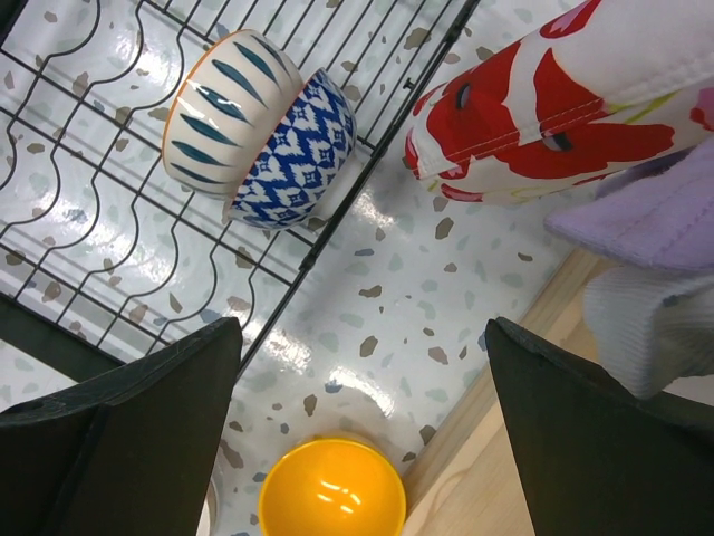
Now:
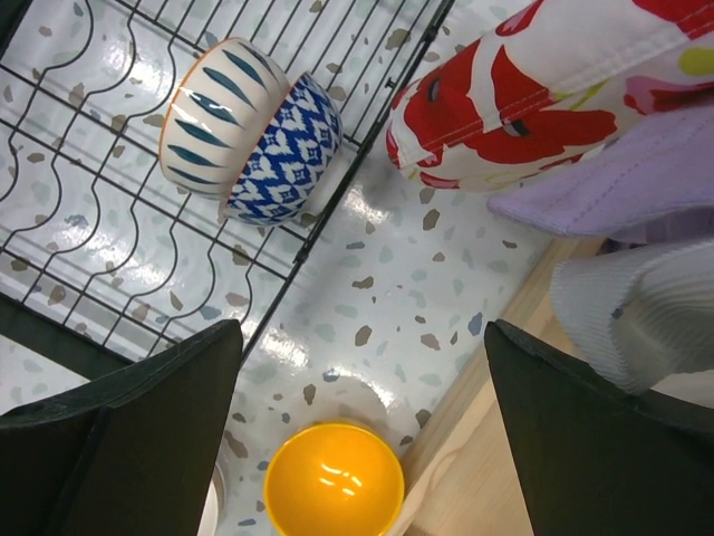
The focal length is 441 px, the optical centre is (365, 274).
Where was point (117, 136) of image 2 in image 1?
[121, 129]
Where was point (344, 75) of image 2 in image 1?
[359, 74]
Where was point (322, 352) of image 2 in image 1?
[325, 361]
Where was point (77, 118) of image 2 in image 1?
[80, 109]
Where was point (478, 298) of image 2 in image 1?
[489, 312]
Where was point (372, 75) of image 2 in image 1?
[388, 75]
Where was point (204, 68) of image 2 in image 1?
[213, 61]
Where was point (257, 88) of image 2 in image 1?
[268, 84]
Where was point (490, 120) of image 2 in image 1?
[528, 131]
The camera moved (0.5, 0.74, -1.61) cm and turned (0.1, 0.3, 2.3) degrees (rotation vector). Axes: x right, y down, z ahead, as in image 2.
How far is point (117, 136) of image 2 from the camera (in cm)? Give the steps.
In image 1: (121, 129)
Lens distortion: small
Corrected for the turn = (121, 129) rotated by (-0.1, -0.3, -2.3) degrees = (112, 139)
Shift in x = 112 − 117 = -5 px, too small to triangulate
Depth by eye ≈ 36.3 cm
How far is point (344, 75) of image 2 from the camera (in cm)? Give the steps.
In image 1: (359, 74)
Lens distortion: small
Corrected for the turn = (359, 74) rotated by (-0.1, -0.3, -2.3) degrees = (349, 75)
Shift in x = 349 − 344 = 5 px, too small to triangulate
Depth by eye ≈ 37.1 cm
